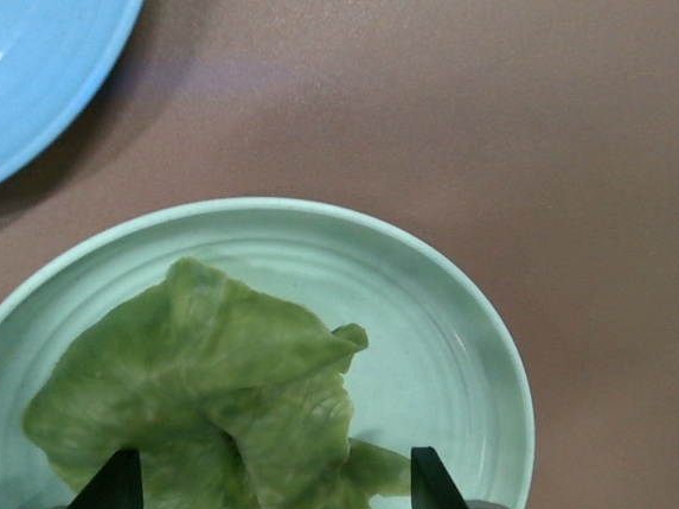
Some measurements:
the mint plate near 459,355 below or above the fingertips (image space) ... Above
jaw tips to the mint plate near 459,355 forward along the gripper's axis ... 7 millimeters
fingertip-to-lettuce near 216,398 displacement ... 17 millimeters to the left; 29 millimeters up; 23 millimeters back
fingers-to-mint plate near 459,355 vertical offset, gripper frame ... 34 millimeters up
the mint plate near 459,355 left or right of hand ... Right
